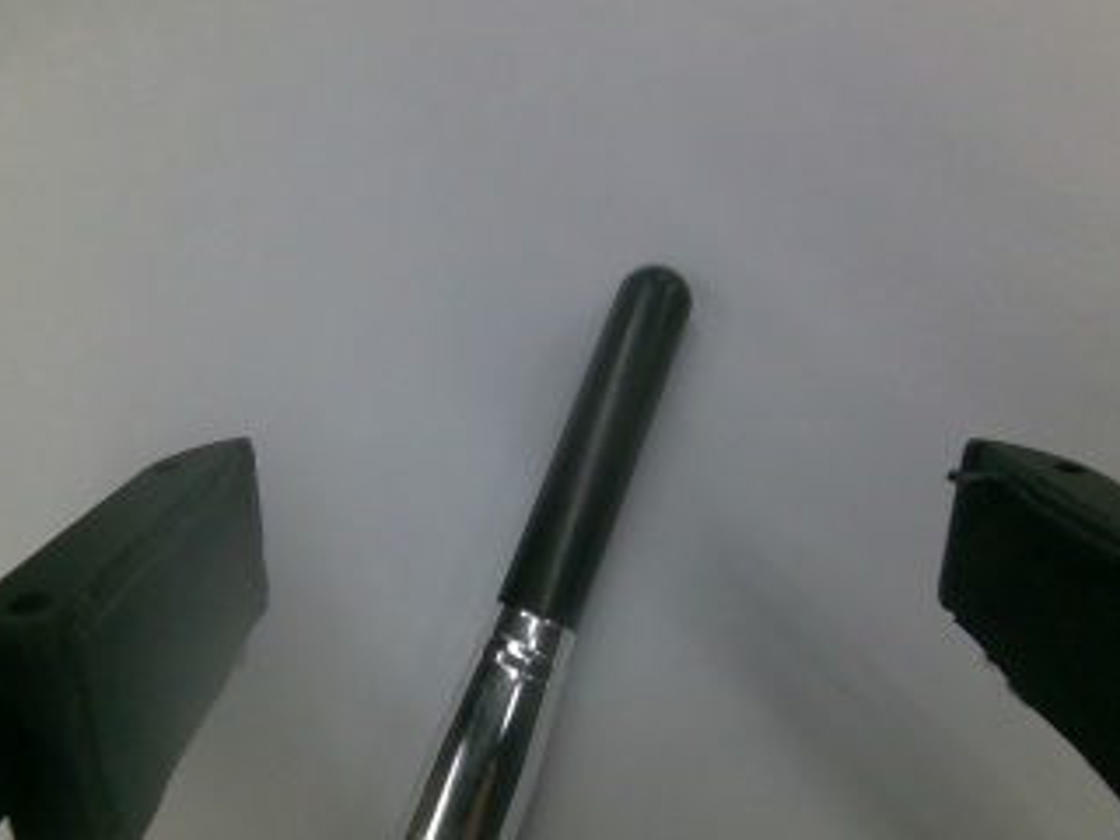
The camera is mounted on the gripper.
Operator: Can u tell how long the brush handle is
A rough figure will do.
Robot: Roughly 7 cm.
Operator: Does the brush handle have a width larger than 3 cm?
Robot: No.
